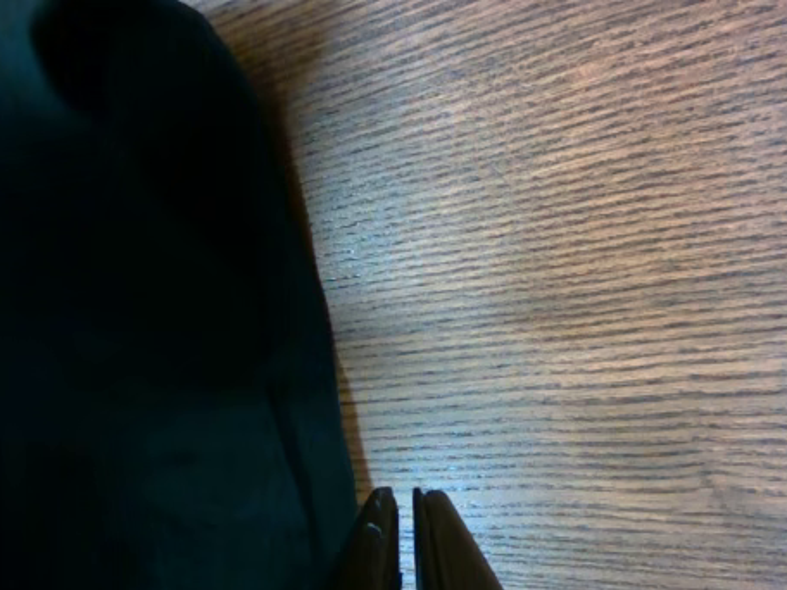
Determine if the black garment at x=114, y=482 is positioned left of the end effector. yes
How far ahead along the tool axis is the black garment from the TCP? 0.060 metres forward.
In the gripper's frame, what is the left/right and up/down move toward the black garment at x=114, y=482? 0.092 metres left, 0.047 metres down.
